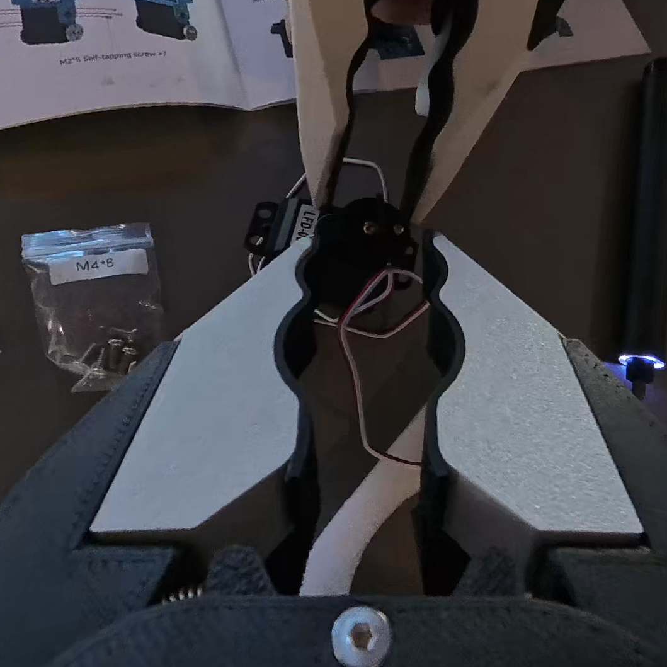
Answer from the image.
Question: Give me the depth of the point at x=543, y=296.
Answer: 199mm

Question: distance camera the point at x=371, y=346
Answer: 189mm

Question: Say the depth of the point at x=487, y=490.
Answer: 69mm

Question: What's the straight distance from the point at x=487, y=490 over to the point at x=2, y=576?
Answer: 59mm

Question: Tell me the distance from the viewpoint to the point at x=2, y=576.
Answer: 66mm

